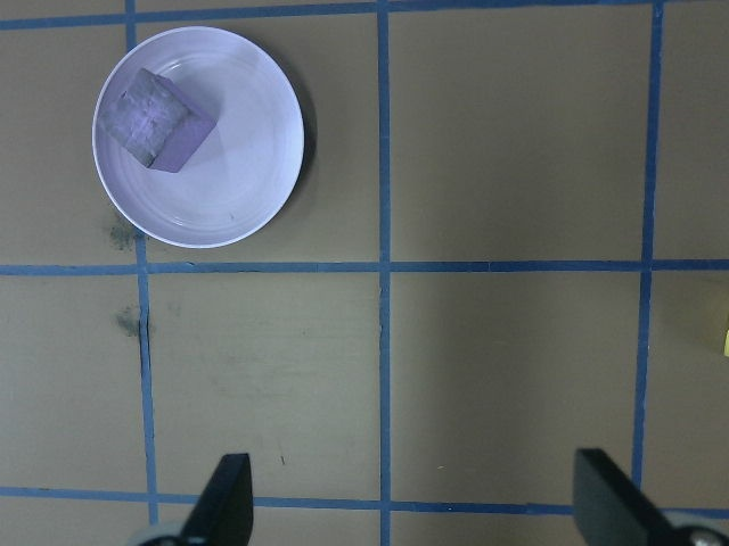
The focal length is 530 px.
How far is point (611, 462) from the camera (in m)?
0.13
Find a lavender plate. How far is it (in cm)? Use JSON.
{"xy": [251, 171], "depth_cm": 50.1}
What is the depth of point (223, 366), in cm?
52.4
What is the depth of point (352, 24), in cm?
48.5
